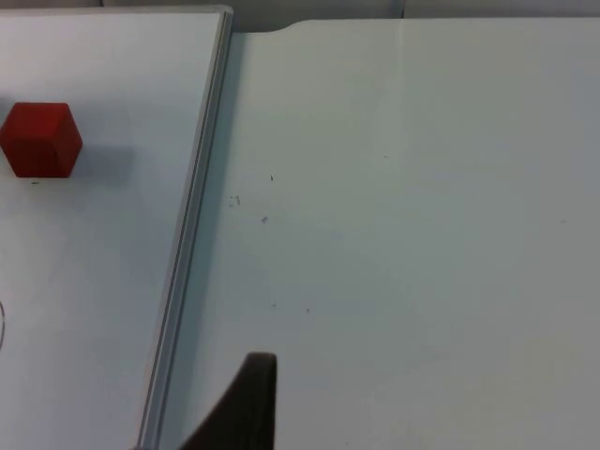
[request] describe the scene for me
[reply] A pale, mostly empty work surface is split by a long silver strip, with a red block on the left part. The larger right part has only a few small dark marks on it. A dark gripper finger pokes in at the bottom.
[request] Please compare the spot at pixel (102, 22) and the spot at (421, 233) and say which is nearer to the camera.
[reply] That's the spot at (421, 233).
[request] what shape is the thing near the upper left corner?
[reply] It's a cube.
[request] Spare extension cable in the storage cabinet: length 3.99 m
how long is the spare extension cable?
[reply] The spare extension cable is 3.99 m long.
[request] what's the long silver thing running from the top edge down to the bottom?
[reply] It's a metal strip or rail that divides the white surface.
